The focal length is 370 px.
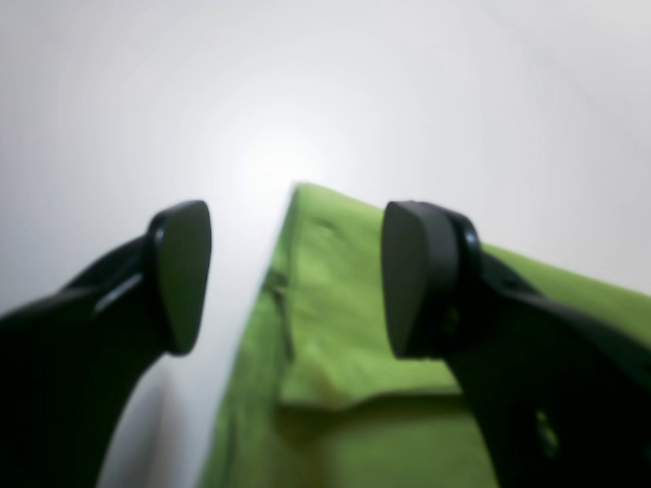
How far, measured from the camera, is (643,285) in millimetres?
255

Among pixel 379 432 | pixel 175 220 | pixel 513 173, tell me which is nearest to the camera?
pixel 175 220

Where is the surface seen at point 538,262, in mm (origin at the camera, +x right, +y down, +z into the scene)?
(135, 12, 243)

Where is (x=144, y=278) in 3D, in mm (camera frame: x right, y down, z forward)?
(-38, 7, 75)

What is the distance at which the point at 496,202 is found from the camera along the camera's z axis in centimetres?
25.4

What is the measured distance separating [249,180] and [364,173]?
0.07 m

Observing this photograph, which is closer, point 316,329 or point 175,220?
point 175,220

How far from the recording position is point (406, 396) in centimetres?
19.3

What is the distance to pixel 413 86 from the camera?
27.5cm

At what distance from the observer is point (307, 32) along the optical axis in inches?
10.81

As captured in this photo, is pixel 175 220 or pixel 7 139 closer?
pixel 175 220

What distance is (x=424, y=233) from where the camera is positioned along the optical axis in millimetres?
84

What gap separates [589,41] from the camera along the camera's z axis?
334mm

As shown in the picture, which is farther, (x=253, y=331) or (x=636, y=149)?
(x=636, y=149)

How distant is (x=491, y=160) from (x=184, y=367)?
237 mm

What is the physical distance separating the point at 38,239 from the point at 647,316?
1.190ft

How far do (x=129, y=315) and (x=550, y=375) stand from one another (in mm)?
78

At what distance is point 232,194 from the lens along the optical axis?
21.7cm

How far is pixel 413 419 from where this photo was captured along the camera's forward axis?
0.628ft

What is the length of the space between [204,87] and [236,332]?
0.531 ft

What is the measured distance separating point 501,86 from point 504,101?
14 millimetres

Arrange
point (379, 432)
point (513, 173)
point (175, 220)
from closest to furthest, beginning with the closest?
1. point (175, 220)
2. point (379, 432)
3. point (513, 173)

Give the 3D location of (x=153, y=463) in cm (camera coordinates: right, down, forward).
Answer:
(-7.9, 10.1, 16.2)
